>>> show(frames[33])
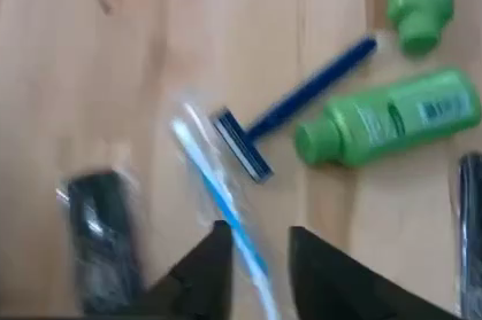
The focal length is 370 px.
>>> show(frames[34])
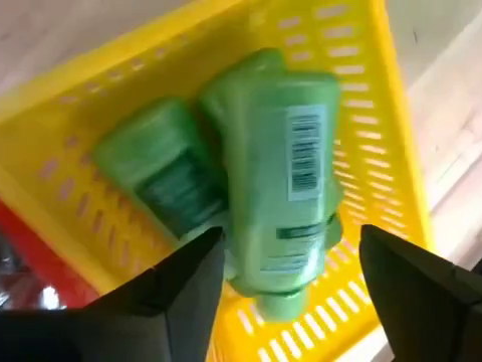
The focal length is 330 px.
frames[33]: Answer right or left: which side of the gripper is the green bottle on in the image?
right

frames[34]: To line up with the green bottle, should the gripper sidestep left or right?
left

